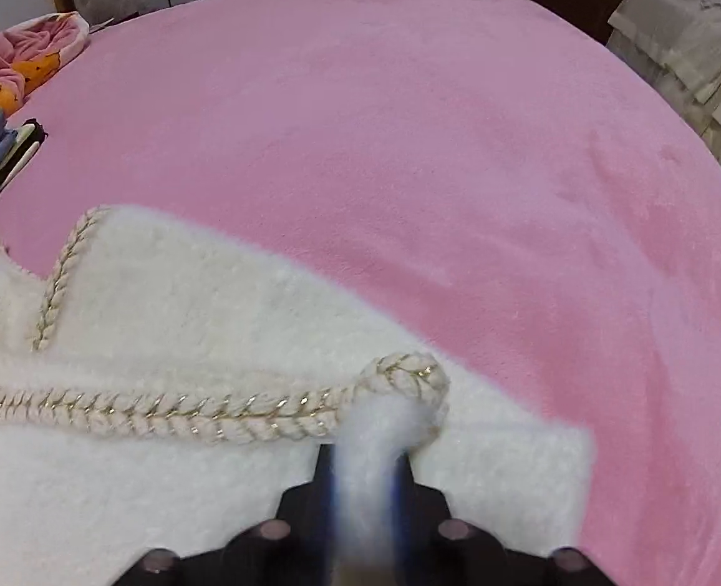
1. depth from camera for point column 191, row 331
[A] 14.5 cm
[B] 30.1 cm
A
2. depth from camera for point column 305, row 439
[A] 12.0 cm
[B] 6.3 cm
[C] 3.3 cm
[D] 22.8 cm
A
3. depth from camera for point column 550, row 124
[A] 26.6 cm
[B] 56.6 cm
A
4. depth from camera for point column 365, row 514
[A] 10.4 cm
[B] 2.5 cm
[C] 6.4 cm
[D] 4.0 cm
A
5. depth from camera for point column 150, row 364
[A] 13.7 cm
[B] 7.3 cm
A
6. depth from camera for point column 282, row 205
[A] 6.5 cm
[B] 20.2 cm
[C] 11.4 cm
B
